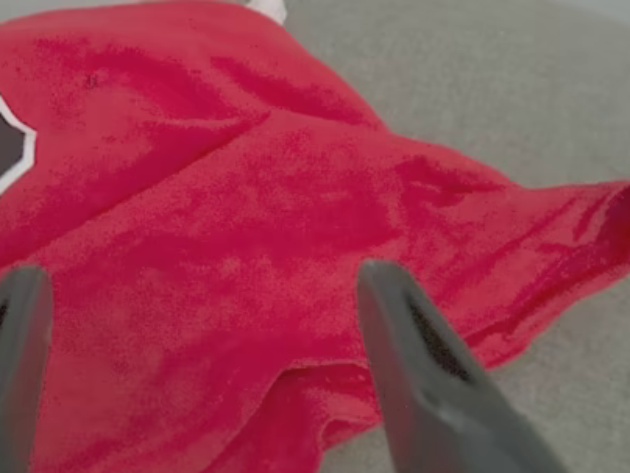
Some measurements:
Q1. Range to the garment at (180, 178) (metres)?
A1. 0.210

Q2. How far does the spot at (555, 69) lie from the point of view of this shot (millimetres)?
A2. 337

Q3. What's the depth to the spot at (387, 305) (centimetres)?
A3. 9.6

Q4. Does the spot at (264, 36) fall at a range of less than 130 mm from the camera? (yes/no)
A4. no

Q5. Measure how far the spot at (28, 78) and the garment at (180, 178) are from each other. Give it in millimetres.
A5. 57

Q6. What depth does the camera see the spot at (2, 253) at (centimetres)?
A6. 19.3

